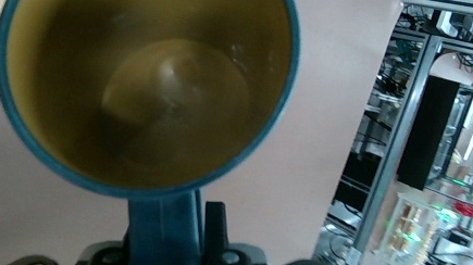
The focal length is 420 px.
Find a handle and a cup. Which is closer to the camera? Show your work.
Handle: at (165, 244), depth ≈ 11.4 cm
Cup: at (149, 60), depth ≈ 14.6 cm
Comparison: 11.4 < 14.6
Answer: handle
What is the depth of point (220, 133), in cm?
13.5
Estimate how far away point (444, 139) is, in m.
1.801
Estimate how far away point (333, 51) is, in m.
1.052
